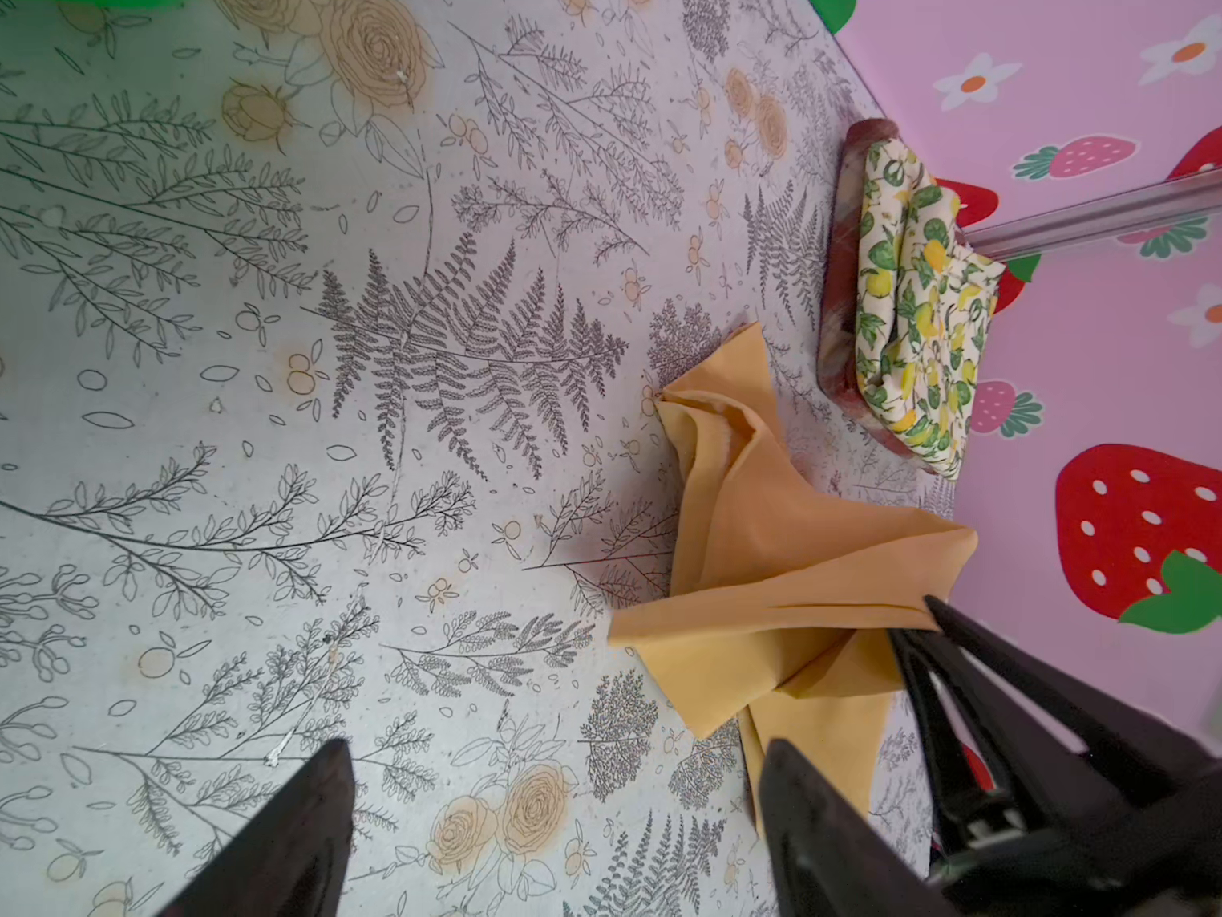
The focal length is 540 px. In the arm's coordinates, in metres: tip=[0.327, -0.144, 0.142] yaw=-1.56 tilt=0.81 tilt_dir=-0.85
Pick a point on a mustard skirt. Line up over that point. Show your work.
Mustard skirt: at (755, 538)
Where the gripper would land: (325, 618)
Error right in the image ≈ 0.205 m
Error up in the image ≈ 0.017 m
Image right, in the arm's axes = (cos(yaw), sin(yaw)) = (cos(-1.56), sin(-1.56)) = (0.011, -1.000)
Image up, in the arm's axes = (-sin(yaw), cos(yaw)) = (1.000, 0.011)
Move = error right * image right + error up * image up = 0.205 * (0.011, -1.000) + 0.017 * (1.000, 0.011) = (0.019, -0.205) m
Goal = tip + move = (0.327, -0.144) + (0.019, -0.205) = (0.346, -0.349) m
Distance to move = sqrt(0.019^2 + (-0.205)^2) = 0.206 m
Lined up before the move (within 0.02 m)? 0.206 >= 0.02, so no
